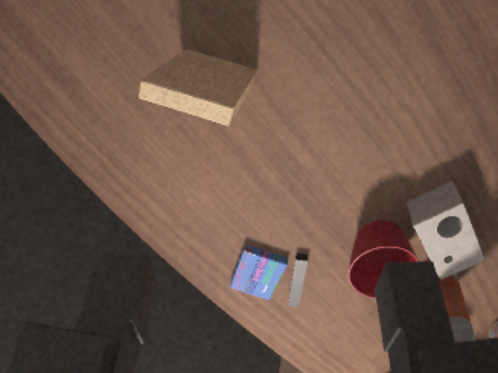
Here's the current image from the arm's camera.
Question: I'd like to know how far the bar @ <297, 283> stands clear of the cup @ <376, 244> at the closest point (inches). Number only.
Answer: 1.5

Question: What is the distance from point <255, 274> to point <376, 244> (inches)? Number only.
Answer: 4.7

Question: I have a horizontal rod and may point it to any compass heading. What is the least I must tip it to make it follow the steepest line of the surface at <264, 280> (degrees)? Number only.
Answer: 0

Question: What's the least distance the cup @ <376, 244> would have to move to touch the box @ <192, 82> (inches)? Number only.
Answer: 5.4

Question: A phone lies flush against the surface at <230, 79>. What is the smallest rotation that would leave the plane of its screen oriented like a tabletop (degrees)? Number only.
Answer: 90

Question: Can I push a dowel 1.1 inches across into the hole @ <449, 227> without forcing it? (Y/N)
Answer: N

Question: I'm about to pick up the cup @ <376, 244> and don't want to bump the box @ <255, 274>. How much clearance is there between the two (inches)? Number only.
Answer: 2.2

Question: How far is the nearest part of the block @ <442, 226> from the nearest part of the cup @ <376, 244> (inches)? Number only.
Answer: 0.3

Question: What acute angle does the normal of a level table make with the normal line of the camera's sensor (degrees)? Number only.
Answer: 33

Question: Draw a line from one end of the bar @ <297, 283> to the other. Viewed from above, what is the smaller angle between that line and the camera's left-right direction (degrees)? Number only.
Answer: 87

